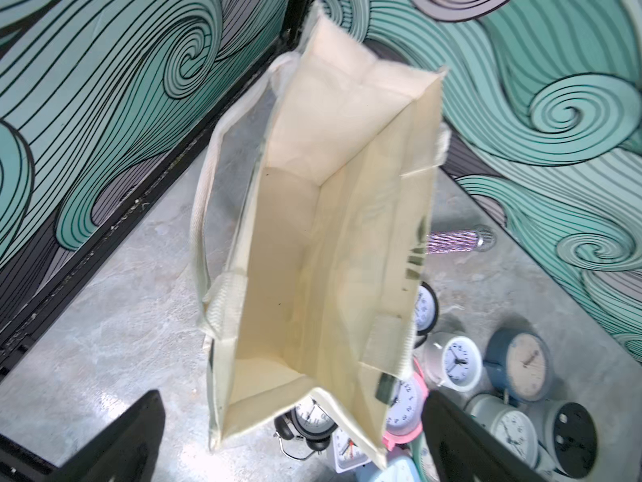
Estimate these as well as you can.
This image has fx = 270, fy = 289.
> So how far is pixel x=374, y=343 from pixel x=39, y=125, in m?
about 0.326 meters
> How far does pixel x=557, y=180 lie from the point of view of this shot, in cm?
about 52.6 centimeters
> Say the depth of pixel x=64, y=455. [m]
about 0.291 meters
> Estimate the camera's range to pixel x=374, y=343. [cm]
about 20.9 centimeters
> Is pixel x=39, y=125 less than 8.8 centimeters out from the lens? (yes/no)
no
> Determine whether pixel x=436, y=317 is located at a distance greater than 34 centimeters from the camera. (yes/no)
yes
